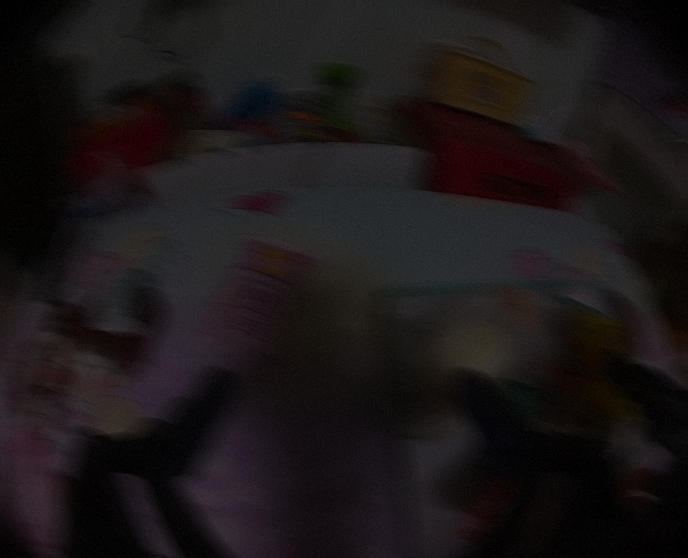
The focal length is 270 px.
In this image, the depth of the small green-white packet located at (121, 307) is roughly 17.9 cm.
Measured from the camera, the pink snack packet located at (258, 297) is 18.1 cm away.
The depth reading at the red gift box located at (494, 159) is 33.0 cm.
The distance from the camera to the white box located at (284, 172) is 31.1 cm.
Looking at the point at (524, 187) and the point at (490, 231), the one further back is the point at (524, 187).
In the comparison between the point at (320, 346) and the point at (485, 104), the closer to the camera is the point at (320, 346).
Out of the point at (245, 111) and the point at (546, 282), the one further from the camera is the point at (245, 111).
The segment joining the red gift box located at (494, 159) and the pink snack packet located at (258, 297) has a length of 40.2 cm.
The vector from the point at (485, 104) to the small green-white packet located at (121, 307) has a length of 67.2 cm.
